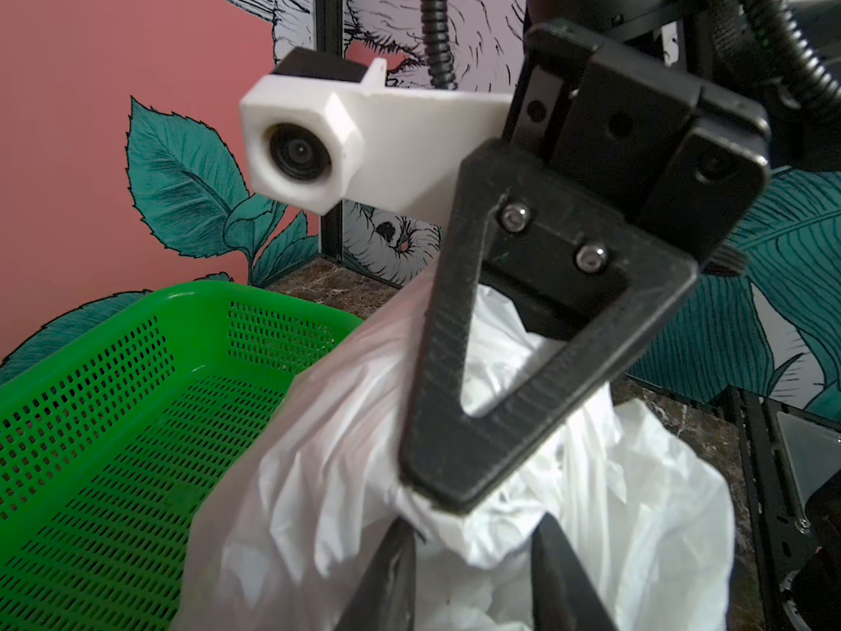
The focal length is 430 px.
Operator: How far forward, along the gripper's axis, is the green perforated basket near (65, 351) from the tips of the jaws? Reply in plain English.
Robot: Around 24.9 cm to go.
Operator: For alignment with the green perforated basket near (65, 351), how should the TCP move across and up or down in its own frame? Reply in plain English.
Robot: In the gripper's frame, pointing the fingers straight at the green perforated basket near (65, 351) calls for a shift of 35.2 cm to the left and 12.5 cm down.
